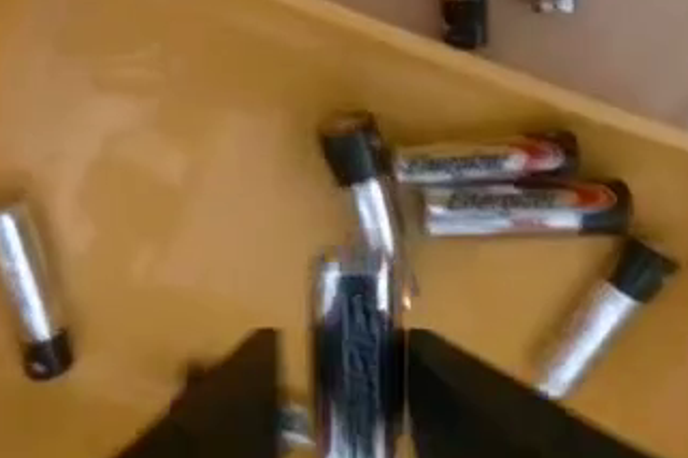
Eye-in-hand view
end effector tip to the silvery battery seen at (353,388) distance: 0.9cm
